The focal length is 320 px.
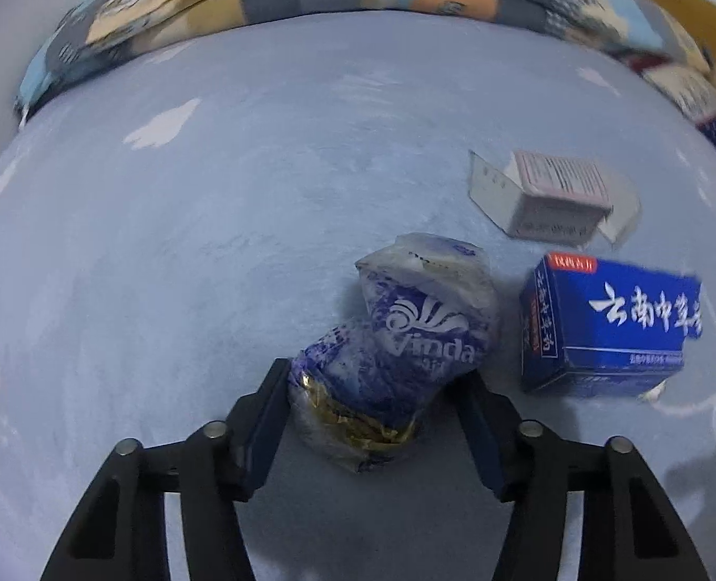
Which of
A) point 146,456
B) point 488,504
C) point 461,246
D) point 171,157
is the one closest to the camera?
point 146,456

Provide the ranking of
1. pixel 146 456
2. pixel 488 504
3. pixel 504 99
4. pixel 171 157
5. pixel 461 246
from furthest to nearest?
pixel 504 99
pixel 171 157
pixel 461 246
pixel 488 504
pixel 146 456

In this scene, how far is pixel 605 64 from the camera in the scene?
38.0 centimetres

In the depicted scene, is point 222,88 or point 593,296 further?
point 222,88

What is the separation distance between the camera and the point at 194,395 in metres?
0.110

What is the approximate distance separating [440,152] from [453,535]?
0.197 m

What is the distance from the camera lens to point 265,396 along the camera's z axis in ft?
0.298

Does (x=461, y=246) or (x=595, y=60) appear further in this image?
(x=595, y=60)

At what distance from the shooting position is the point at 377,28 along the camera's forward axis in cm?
34.5

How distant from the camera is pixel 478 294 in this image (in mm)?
101

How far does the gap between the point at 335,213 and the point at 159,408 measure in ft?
0.393

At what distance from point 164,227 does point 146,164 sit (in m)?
0.083

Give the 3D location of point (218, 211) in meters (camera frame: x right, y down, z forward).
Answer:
(-0.074, -0.041, 0.157)

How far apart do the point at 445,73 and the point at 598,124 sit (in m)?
0.168

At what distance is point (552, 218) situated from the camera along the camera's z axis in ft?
0.409

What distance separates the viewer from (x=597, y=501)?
4.9 cm

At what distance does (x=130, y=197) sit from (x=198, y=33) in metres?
0.485

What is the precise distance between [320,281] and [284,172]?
7.8 centimetres

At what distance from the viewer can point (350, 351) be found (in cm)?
9.7

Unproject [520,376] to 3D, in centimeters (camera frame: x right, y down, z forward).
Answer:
(6.3, 3.4, 11.2)

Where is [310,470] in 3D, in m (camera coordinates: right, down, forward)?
(-0.017, 0.062, 0.098)

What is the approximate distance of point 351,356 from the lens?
9.6cm

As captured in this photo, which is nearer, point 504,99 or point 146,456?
point 146,456
